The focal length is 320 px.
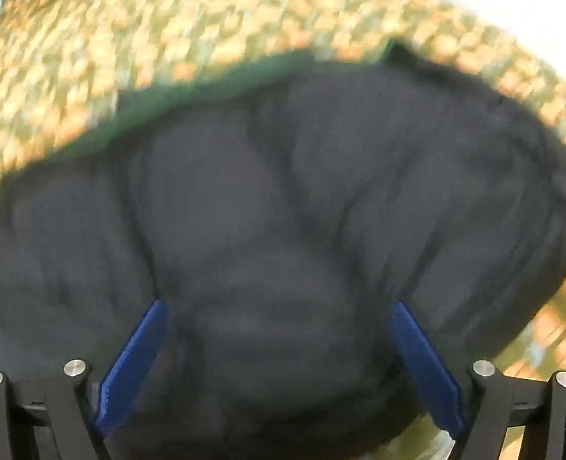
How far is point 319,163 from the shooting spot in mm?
209

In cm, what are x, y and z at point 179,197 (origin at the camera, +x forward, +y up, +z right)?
(19.4, 2.0, -6.5)

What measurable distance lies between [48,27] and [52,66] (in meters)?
0.356

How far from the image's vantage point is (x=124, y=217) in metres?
0.189

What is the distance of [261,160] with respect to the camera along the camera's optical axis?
0.209m

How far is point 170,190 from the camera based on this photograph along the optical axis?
0.196 metres

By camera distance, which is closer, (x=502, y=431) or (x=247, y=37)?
(x=502, y=431)

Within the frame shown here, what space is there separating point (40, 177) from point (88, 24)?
22.57 inches

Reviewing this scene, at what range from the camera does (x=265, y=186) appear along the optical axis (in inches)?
7.89

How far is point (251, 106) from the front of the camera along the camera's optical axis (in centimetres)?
23.3

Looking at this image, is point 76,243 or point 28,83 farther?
point 28,83

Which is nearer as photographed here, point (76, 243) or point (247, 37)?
point (76, 243)

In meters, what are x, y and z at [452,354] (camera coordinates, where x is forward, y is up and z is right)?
(0.076, -0.035, 0.048)

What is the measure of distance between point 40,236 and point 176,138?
0.126 meters

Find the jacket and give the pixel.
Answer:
(270, 236)

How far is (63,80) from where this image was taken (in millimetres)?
356

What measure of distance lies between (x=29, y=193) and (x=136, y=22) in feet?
1.601

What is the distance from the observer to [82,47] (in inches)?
16.34

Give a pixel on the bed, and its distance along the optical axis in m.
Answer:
(177,18), 0.465 m
